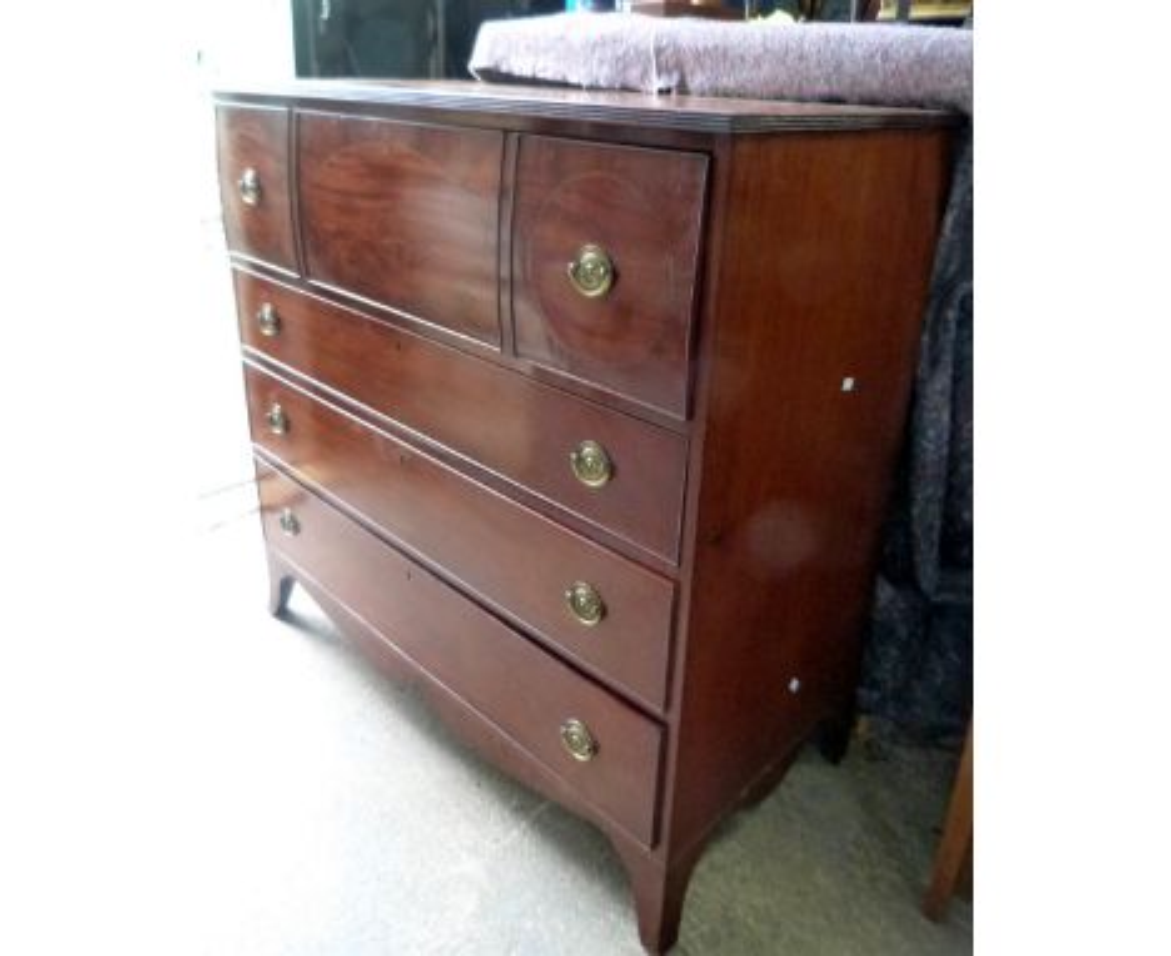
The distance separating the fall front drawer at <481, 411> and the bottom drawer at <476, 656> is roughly 1.5 feet.
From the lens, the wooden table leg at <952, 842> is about 6.5 feet away.
